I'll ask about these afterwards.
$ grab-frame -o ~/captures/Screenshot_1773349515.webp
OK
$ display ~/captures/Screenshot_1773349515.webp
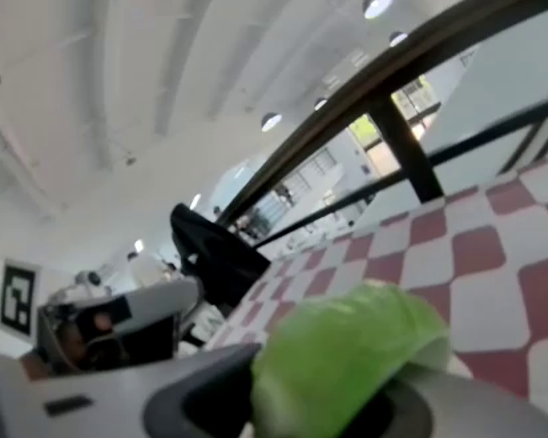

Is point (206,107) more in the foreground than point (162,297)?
no
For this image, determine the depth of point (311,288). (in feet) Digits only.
1.3
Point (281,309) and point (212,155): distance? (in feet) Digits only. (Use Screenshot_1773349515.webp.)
18.7
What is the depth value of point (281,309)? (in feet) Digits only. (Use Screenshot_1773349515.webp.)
1.4
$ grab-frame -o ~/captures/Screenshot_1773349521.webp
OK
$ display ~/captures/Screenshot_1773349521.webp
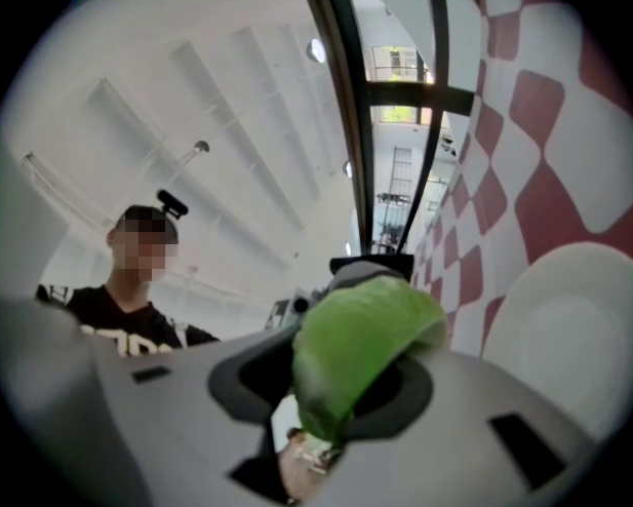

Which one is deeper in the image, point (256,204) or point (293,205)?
point (293,205)
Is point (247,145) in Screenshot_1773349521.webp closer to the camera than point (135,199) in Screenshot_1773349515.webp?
yes
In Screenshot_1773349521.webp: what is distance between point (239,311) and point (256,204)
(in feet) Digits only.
8.9
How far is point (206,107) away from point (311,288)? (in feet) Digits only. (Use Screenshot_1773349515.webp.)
19.4
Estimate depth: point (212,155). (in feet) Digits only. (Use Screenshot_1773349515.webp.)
17.9
